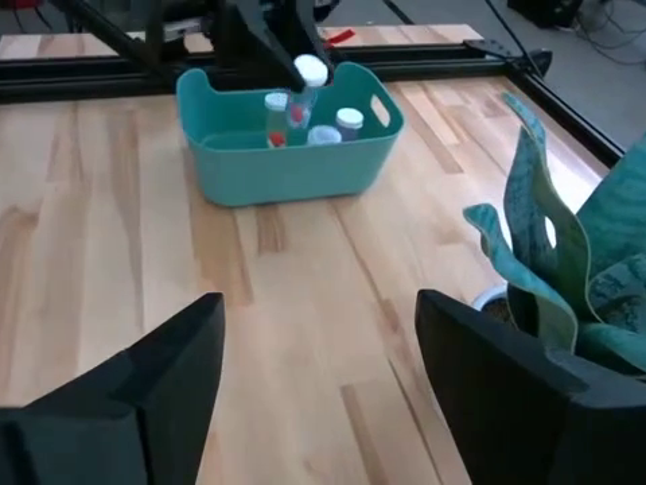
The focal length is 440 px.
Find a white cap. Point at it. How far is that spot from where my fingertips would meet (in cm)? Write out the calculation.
Where the fingertips would meet: pixel (330, 314), depth: about 10.9 cm
White cap: pixel (310, 66), depth: about 33.3 cm
Forward = object depth - fingertip depth = 33.3 - 10.9 = 22.4 cm
Right of the fingertips: about 0.6 cm
Down from the fingertips: about -14.9 cm
Straight-line distance = sqrt(forward^2 + right^2 + down^2) = sqrt(22.4^2 + 0.6^2 + (-14.9)^2) = 26.9 cm
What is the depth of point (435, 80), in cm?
63.4
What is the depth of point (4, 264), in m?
0.361
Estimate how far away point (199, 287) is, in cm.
36.1
